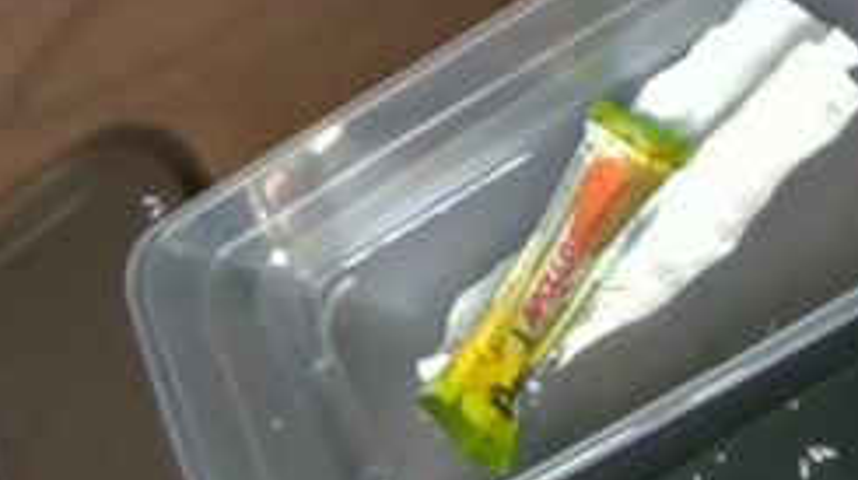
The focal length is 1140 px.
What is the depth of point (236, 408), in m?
0.376
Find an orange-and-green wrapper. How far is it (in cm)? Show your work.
Position in the image: (628, 159)
Edge pixels: (457, 447), (643, 121)
Apparent size = sqrt((643 - 457)**2 + (447 - 121)**2) = 375 px
True size ~ 13.5 cm
Distance = focal length * true size / apparent size = 1140 * 13.5 / 375 = 41.0 cm
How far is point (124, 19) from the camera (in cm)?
53.1
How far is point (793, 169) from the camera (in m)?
0.423
